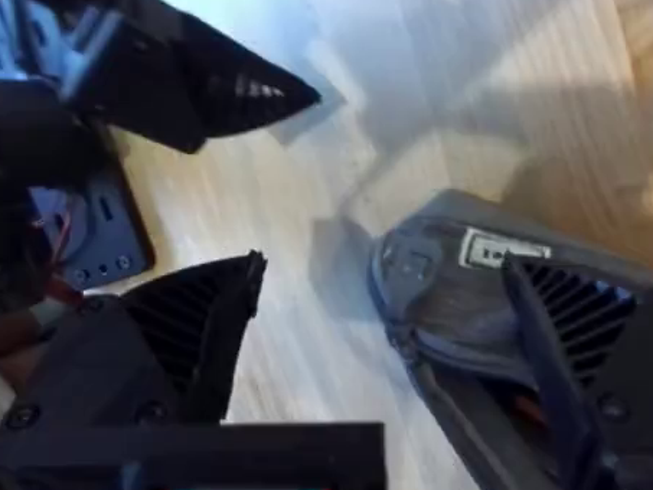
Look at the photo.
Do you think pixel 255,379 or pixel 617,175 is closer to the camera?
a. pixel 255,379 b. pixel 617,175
b

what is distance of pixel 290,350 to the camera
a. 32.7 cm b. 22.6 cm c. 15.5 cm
a

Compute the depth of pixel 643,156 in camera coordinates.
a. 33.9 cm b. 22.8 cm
b

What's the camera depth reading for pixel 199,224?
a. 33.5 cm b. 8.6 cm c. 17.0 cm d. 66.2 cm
a

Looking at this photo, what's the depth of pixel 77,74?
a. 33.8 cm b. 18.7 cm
b

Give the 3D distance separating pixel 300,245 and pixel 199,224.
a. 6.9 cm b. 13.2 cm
a

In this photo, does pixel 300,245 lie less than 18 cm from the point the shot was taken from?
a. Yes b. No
b

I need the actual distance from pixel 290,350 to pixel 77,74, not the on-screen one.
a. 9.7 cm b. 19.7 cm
b

